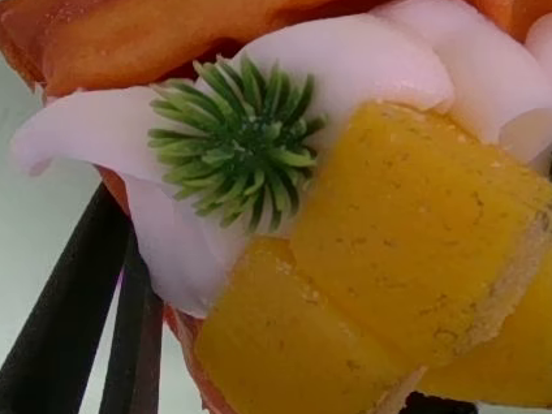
How far is the spot at (155, 154) from where the picture was taken, in millimetres? Just the number. 94
Is the spot at (198, 292) more than 60 millimeters from where the picture was taken? Return a boolean. true
How much distance separates the camera from the spot at (382, 340), in millimetres? Just the number. 86
What's the depth to the spot at (449, 328), in millimetres? Just the number. 83
